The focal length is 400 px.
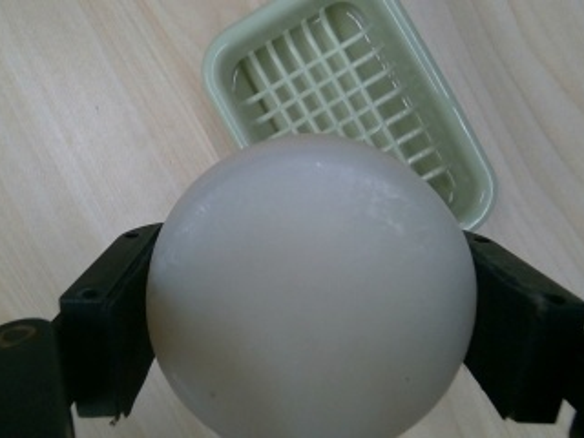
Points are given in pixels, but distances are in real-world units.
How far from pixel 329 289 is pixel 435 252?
2.1 cm

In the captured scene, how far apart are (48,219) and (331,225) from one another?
7.07 inches

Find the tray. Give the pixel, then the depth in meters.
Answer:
[349, 83], 0.183 meters

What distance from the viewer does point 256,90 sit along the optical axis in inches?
7.02

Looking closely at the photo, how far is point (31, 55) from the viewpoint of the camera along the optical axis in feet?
0.619

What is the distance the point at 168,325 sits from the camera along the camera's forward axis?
7.6 cm

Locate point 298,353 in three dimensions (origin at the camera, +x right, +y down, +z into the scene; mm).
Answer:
(1, 25, 74)

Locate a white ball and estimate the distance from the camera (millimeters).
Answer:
(311, 289), 73 millimeters

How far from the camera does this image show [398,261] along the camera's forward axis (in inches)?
2.90

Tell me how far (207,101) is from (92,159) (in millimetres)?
65

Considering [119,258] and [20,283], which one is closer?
[119,258]

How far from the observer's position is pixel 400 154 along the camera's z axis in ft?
0.604

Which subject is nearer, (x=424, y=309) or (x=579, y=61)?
(x=424, y=309)

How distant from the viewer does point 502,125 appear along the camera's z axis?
19.1 cm

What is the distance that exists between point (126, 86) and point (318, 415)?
0.177m

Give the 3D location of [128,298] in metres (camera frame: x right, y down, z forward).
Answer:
(-0.030, 0.015, 0.071)

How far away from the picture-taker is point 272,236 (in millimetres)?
72

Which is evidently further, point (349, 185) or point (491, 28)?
point (491, 28)

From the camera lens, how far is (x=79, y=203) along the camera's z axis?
0.634 feet
